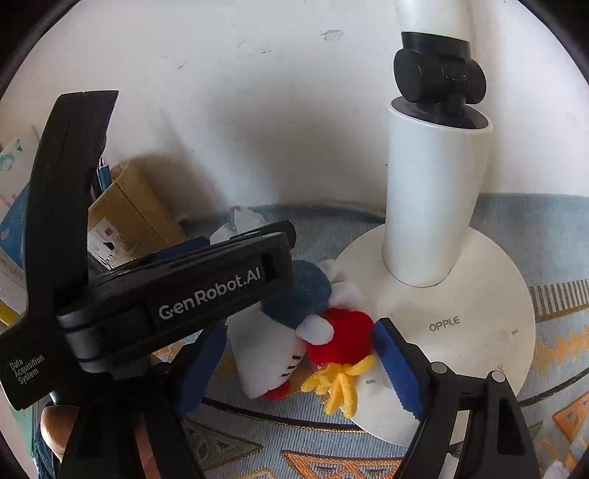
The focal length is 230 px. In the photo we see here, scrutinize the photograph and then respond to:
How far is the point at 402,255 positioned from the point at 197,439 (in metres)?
0.187

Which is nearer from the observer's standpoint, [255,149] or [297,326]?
[297,326]

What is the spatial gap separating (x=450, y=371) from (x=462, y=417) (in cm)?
5.1

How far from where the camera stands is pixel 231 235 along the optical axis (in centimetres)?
15.5

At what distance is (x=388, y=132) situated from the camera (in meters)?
0.078

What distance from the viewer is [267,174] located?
0.178 meters

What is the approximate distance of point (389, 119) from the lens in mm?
72

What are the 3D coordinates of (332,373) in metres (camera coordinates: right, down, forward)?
(0.016, 0.052, 0.097)

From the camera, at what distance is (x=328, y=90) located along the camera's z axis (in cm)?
11.2

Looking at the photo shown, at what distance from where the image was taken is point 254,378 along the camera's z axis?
0.108 meters

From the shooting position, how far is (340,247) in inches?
7.04

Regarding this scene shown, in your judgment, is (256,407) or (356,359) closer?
(356,359)

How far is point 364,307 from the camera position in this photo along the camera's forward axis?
129 millimetres

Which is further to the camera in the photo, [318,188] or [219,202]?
[219,202]

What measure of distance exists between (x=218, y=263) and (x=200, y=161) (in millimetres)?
155

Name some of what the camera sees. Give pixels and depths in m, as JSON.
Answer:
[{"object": "white lamp post", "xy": [434, 192], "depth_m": 0.074}]

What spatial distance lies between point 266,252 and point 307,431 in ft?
0.364

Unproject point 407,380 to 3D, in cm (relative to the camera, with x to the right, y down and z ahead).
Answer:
(4.2, 4.5, 7.1)
